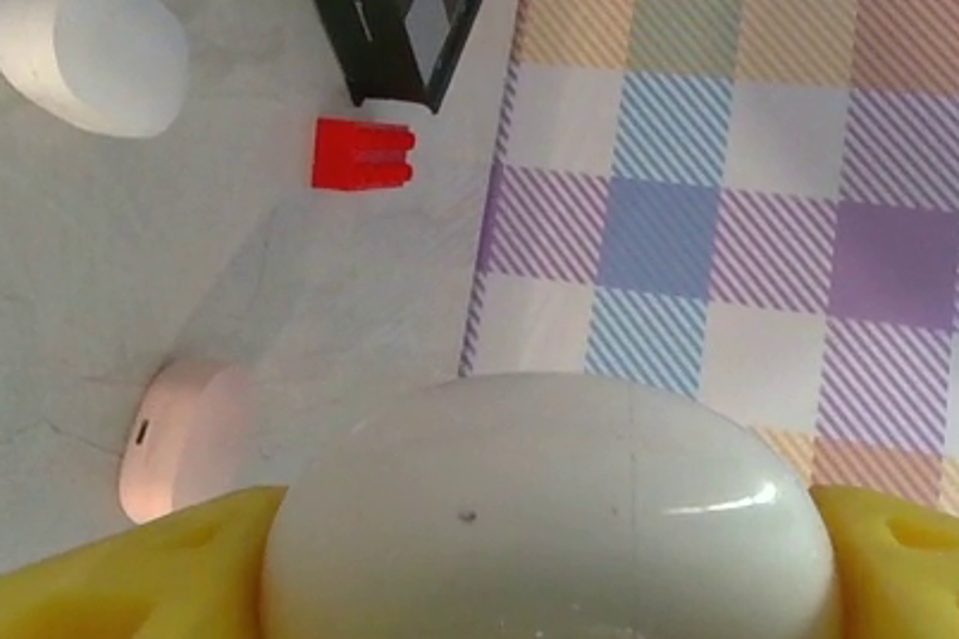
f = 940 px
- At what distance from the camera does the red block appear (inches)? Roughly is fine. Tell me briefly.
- The distance from the camera to the red block is 17 inches.
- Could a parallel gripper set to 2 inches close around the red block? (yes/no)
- yes
